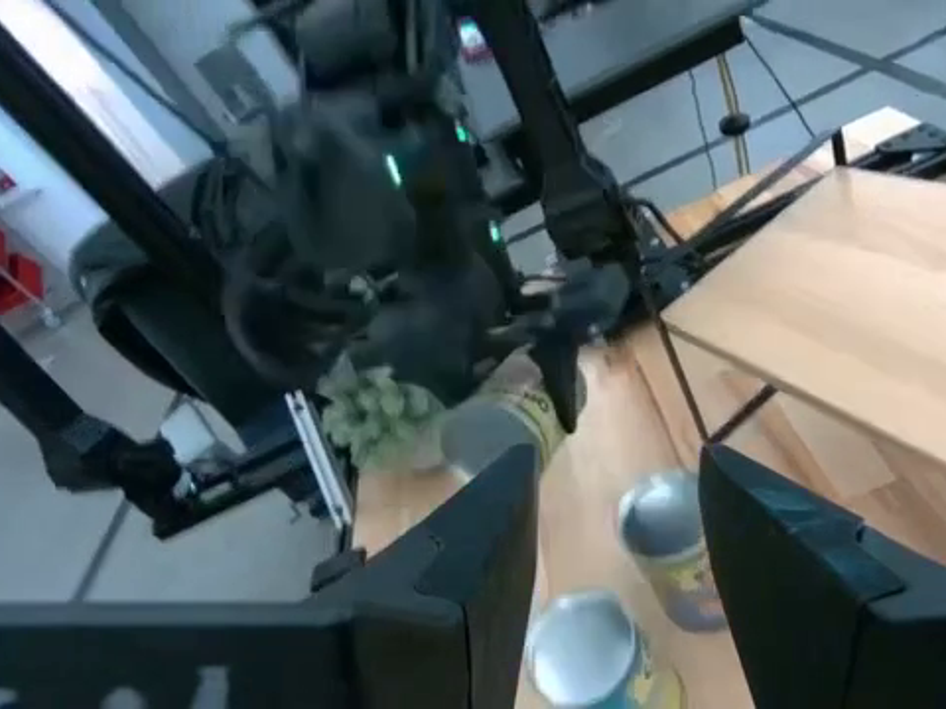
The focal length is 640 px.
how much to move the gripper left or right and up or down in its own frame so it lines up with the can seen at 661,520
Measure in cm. Move 4.7 cm right and 18.1 cm down.
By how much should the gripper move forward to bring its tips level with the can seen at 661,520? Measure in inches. Approximately 9.6 in.
